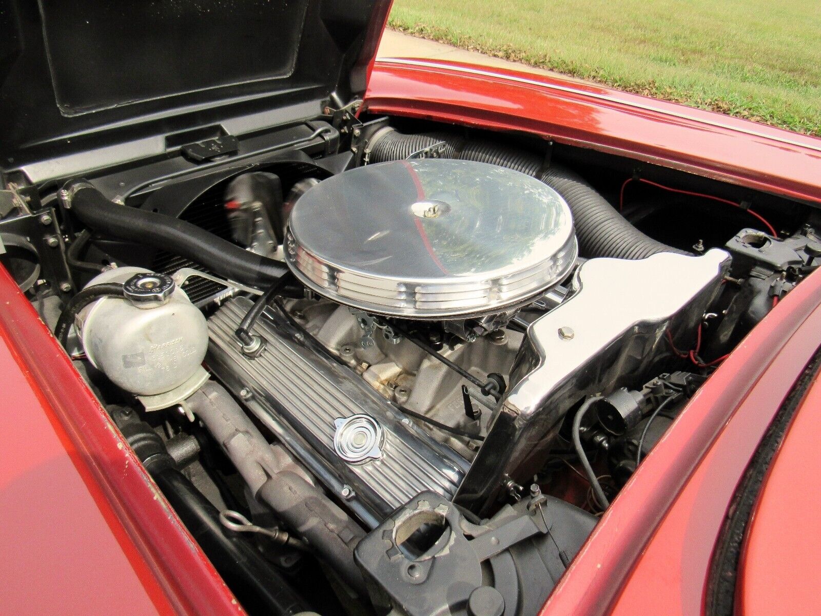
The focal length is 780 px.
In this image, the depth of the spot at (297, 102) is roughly 55 inches.
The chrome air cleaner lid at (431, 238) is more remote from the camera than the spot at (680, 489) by 11 inches.
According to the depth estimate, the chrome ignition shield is 33 inches from the camera.
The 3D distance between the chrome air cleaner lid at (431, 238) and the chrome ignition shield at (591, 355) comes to 10 inches.
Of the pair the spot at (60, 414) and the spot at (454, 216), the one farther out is the spot at (454, 216).
